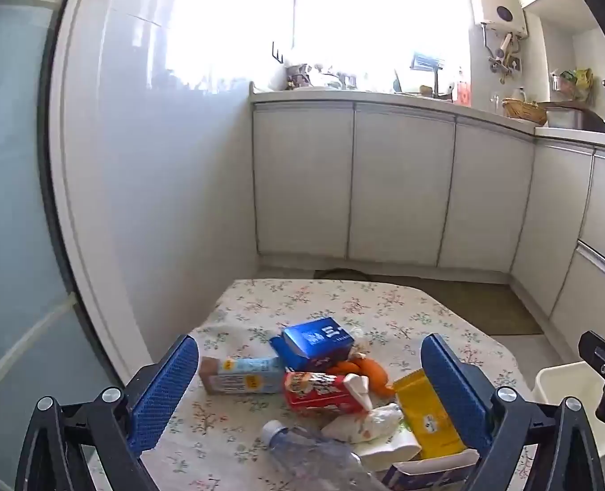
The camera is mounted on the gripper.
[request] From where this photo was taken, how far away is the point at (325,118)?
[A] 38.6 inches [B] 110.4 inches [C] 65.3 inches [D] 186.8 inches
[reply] A
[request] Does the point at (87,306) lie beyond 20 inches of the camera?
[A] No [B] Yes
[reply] A
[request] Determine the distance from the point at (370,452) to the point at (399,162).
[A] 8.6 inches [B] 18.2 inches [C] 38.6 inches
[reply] C
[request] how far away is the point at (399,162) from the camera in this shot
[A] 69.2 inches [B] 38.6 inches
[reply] B
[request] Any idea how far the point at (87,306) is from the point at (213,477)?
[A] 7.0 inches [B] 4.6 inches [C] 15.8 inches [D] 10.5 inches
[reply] D
